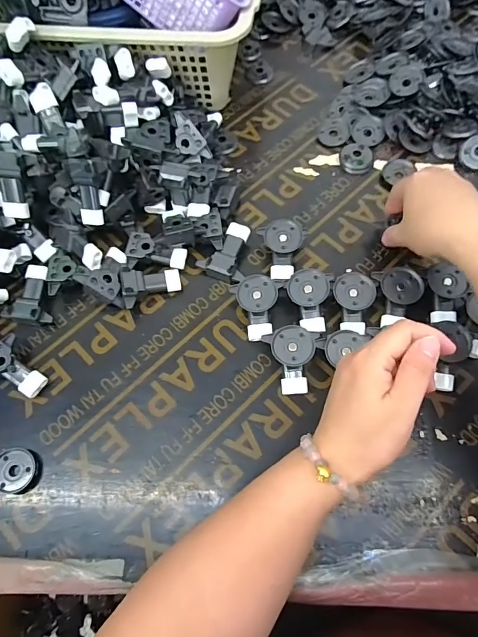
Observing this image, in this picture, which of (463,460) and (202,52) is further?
(202,52)

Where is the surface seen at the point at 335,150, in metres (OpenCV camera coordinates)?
(0.124, -0.210, 0.546)

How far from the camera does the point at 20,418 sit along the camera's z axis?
389 millimetres

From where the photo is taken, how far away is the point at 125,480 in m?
0.36

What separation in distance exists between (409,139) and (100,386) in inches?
19.40

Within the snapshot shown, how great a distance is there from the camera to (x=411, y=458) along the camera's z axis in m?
0.36

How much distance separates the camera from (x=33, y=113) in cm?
46.2

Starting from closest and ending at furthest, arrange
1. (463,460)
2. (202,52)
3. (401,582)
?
(401,582) → (463,460) → (202,52)

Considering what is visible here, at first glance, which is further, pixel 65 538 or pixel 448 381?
pixel 448 381

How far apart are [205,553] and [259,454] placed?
117 mm

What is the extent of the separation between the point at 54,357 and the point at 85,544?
196 millimetres

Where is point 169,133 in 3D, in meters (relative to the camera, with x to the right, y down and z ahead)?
(-0.080, -0.205, 0.481)

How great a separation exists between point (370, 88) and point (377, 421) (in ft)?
1.63

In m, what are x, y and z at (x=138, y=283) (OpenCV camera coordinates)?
(-0.111, -0.034, 0.440)

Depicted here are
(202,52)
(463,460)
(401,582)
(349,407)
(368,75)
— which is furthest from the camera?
(368,75)

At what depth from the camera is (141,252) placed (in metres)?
0.45

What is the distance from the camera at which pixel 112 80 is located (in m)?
0.48

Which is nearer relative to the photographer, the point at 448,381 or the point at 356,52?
the point at 448,381

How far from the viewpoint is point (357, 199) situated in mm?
511

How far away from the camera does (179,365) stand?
0.41m

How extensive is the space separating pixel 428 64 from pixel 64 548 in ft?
2.36

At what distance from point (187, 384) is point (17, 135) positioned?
32.2 centimetres

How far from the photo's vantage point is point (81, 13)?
1.628 feet
